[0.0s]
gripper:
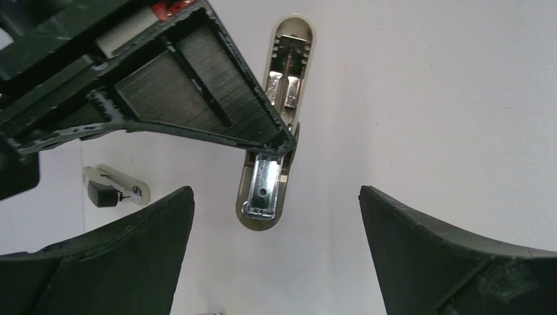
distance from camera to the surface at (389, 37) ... 25 cm
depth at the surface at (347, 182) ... 27 cm
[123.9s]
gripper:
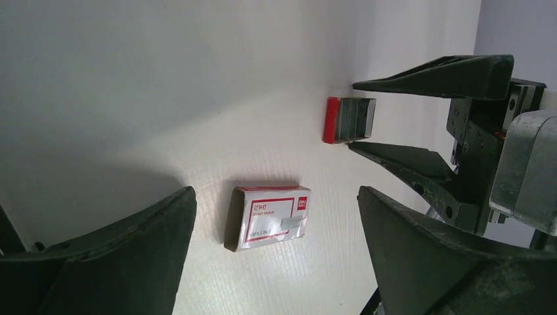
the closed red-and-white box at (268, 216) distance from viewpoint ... 19 cm
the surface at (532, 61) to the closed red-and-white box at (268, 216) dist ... 66 cm
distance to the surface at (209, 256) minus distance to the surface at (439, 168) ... -4 cm
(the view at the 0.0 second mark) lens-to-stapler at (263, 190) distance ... 15 cm
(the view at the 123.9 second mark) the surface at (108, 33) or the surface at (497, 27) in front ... the surface at (108, 33)
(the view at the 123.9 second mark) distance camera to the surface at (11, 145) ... 10 cm
